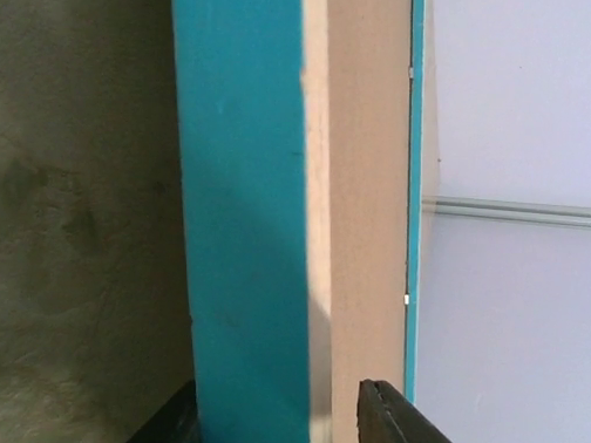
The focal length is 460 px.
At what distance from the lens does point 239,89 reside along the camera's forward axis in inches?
2.58

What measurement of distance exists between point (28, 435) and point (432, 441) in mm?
86

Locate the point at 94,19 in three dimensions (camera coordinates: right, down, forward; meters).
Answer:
(-0.046, -0.046, 0.104)

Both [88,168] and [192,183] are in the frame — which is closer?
[192,183]

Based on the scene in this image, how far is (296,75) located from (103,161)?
0.07 meters

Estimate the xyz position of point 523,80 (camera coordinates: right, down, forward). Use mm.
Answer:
(304, -188, 627)

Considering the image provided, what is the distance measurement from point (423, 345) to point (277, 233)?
0.80 metres

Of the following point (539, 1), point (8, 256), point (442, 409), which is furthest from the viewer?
point (442, 409)

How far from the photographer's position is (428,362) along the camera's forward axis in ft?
2.58

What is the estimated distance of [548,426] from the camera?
27.43 inches

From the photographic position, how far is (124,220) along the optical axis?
11.9 cm

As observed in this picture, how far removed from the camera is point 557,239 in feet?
2.75

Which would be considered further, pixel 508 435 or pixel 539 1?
pixel 508 435

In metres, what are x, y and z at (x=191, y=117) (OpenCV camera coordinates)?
(-0.015, -0.015, 0.068)

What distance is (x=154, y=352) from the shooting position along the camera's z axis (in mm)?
134

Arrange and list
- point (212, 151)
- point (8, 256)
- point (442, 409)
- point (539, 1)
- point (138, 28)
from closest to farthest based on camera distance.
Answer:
point (212, 151), point (8, 256), point (138, 28), point (539, 1), point (442, 409)

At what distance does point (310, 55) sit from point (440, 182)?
0.86 metres

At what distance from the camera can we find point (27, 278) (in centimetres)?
9.3

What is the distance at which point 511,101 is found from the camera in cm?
66.4

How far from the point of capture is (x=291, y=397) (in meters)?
0.07

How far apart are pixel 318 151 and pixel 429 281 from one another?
84.2cm

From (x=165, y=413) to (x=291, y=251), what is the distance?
0.120 feet

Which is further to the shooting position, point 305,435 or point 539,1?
point 539,1
